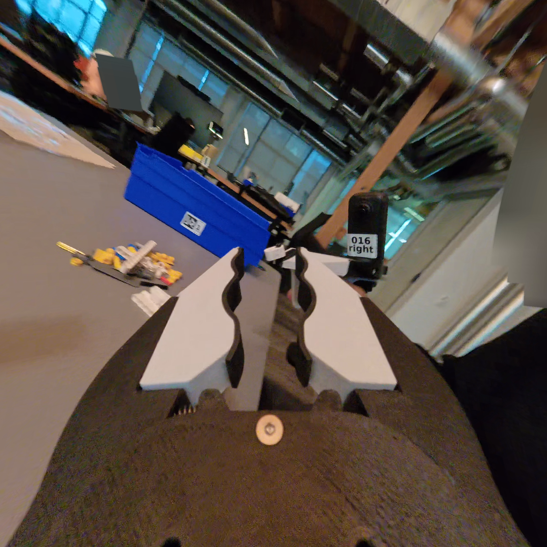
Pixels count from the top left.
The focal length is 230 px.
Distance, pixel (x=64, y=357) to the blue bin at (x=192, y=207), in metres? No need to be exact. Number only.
0.34
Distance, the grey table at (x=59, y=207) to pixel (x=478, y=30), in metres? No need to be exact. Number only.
3.60
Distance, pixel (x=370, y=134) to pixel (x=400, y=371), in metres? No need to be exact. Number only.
4.95
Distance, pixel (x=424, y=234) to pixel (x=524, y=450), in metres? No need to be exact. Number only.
3.99
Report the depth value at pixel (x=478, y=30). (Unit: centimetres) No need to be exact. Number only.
214
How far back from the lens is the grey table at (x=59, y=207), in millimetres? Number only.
281
